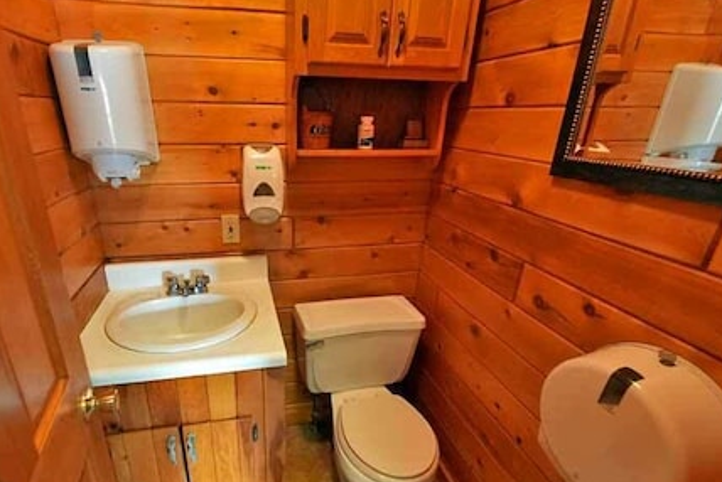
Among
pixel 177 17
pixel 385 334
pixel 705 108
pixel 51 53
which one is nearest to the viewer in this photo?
pixel 705 108

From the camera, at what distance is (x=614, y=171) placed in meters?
0.92

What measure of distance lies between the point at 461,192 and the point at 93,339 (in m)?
1.29

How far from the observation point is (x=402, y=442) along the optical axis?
1.30 meters

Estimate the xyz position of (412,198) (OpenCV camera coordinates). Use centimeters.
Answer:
(19, -17, 165)

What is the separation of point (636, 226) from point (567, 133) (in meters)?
0.28

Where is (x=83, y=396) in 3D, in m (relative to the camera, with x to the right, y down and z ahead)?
(-0.54, 0.30, 0.67)

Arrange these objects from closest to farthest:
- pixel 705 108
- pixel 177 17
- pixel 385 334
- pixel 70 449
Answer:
pixel 70 449, pixel 705 108, pixel 177 17, pixel 385 334

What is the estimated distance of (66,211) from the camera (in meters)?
1.02

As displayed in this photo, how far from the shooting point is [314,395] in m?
1.73

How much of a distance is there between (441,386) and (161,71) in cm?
155

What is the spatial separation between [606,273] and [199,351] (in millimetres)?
1015

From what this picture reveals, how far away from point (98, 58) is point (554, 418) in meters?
1.39

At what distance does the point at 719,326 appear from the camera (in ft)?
2.50

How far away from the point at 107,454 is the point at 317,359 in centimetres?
76

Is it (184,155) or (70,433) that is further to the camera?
(184,155)

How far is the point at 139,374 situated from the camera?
3.03 feet

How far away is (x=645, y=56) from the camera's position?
91cm

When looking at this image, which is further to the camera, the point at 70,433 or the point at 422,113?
the point at 422,113

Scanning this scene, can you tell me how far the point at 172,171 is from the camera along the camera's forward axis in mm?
1294

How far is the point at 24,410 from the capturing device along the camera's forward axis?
0.45 metres

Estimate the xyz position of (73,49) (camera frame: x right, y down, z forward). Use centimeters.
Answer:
(-75, -49, 95)

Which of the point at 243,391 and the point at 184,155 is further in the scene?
the point at 184,155
